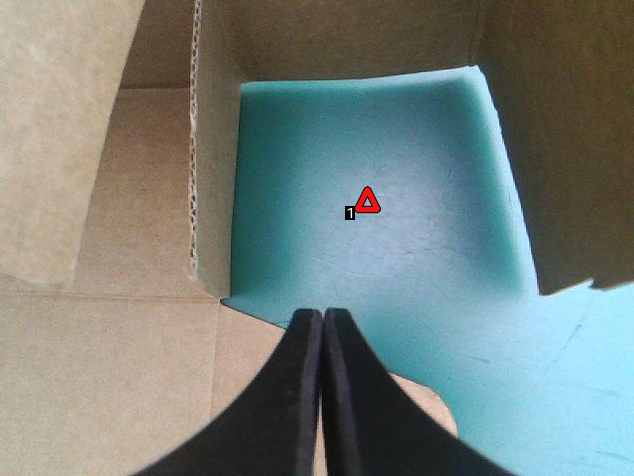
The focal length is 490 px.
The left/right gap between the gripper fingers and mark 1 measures 0.8 in right.
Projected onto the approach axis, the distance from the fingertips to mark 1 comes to 3.7 in.
